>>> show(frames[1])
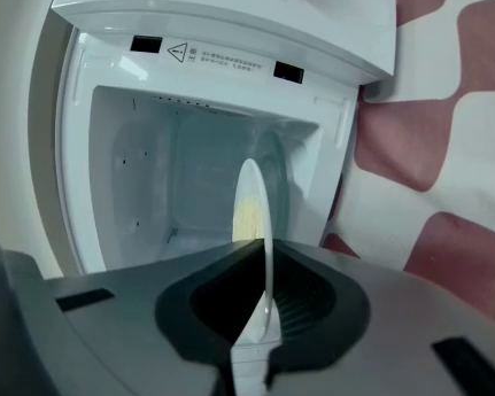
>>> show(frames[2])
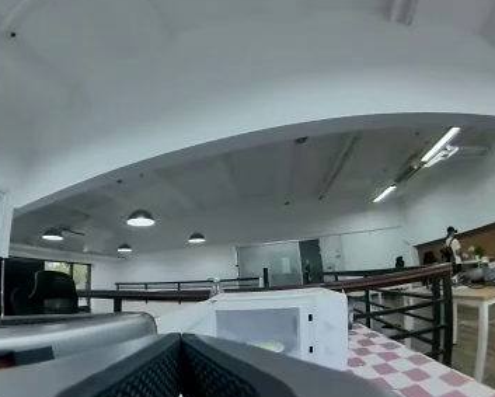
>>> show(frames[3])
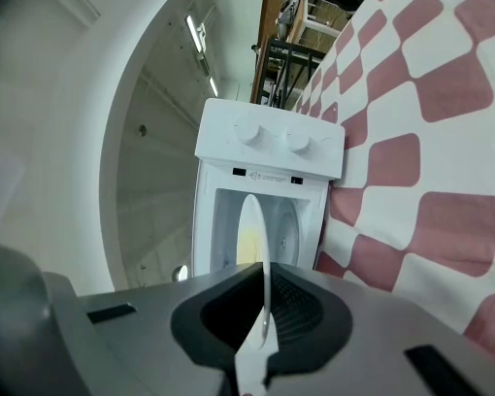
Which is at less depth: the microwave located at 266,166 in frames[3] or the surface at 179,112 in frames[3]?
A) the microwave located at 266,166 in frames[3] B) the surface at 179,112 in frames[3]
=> A)
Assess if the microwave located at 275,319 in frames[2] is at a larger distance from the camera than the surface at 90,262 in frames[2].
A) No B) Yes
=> A)
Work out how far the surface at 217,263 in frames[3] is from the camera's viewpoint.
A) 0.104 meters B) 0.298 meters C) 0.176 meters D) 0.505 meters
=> B)
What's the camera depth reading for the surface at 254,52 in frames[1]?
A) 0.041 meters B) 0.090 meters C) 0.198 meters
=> B)
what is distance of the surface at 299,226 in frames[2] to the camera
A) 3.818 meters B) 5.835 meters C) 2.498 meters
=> B)
